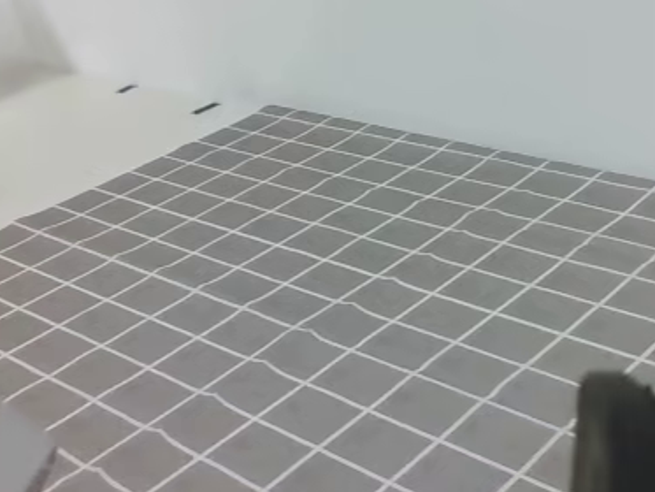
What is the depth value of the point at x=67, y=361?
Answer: around 646 mm
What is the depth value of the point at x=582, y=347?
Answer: around 589 mm
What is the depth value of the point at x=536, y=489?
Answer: around 489 mm
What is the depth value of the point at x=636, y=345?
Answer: around 584 mm
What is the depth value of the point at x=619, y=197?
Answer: around 755 mm
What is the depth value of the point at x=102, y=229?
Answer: around 817 mm
